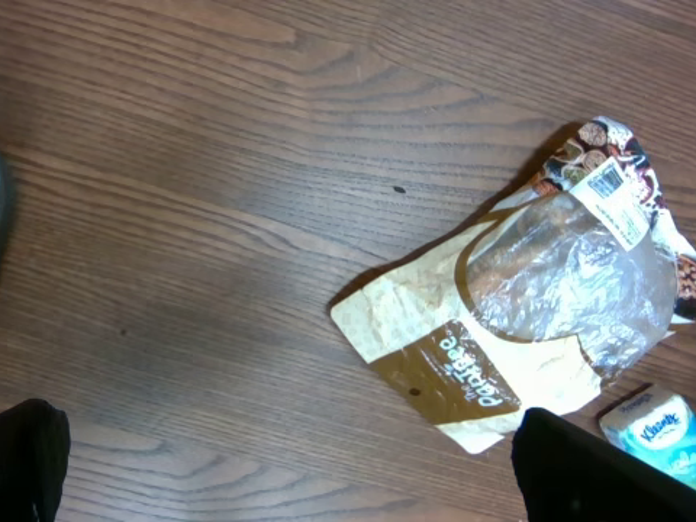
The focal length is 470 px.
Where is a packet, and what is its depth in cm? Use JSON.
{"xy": [499, 326], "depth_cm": 27.9}
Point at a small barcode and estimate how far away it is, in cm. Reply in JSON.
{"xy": [606, 181], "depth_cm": 28.8}
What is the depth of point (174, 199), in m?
0.303
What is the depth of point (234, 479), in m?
0.321
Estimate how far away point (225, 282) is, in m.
0.310
